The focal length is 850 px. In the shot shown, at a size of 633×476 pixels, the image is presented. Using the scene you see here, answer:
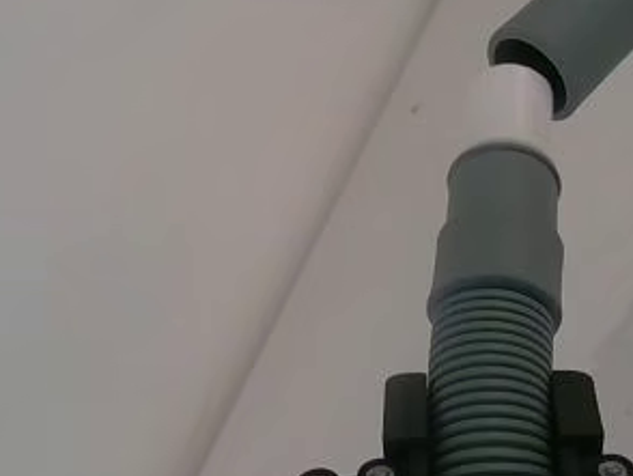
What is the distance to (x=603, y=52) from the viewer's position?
0.677 ft

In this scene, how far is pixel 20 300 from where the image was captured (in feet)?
1.258

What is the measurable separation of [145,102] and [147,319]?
4.49 inches

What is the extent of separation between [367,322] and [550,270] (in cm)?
24.1

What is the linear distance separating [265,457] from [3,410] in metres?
0.108

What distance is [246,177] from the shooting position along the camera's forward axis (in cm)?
52.0

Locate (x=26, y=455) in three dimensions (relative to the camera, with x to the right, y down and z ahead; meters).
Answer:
(-0.119, 0.092, 0.371)

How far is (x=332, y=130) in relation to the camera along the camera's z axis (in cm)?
58.5

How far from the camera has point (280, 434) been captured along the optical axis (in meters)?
0.372

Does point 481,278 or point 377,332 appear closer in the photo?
point 481,278

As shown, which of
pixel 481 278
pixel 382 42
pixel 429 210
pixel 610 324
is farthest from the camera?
pixel 382 42

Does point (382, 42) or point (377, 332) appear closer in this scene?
point (377, 332)

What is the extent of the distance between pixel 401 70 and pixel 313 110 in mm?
113

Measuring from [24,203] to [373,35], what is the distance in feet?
1.075

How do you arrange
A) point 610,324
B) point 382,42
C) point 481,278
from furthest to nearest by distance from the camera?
point 382,42
point 610,324
point 481,278

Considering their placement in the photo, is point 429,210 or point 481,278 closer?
point 481,278

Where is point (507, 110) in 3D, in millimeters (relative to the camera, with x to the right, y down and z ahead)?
(43, -28, 188)

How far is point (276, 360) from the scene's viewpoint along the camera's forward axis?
0.415m

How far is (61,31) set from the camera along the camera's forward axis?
0.428 meters

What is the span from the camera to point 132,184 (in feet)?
1.474

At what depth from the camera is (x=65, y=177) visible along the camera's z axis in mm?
416

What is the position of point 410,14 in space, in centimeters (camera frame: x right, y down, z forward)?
(7.6, -17.7, 68.4)

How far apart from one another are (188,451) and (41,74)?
0.631 feet
